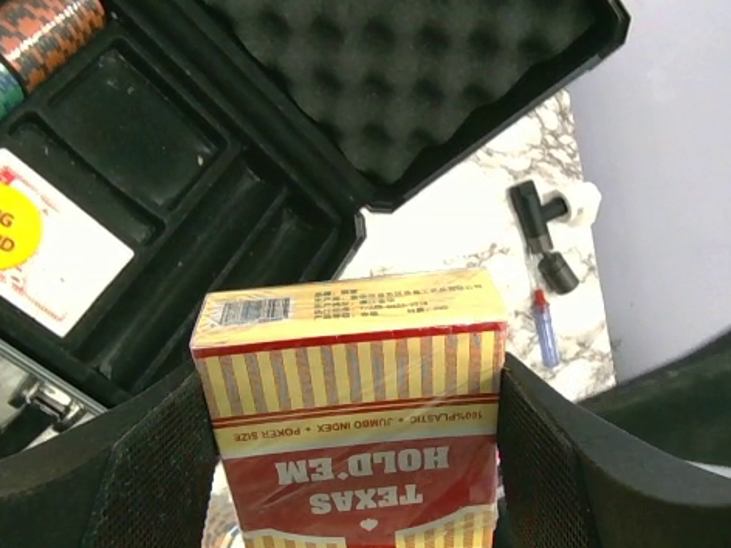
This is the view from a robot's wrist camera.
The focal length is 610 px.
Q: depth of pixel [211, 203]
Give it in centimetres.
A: 42.4
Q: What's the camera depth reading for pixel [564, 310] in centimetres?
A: 67.1
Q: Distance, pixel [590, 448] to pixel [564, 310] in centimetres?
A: 61.7
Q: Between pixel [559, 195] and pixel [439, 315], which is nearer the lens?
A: pixel [439, 315]
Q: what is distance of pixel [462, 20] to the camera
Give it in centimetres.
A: 39.5
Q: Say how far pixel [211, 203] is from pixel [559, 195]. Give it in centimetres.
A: 38.1
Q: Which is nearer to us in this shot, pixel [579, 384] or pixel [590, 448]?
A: pixel [590, 448]
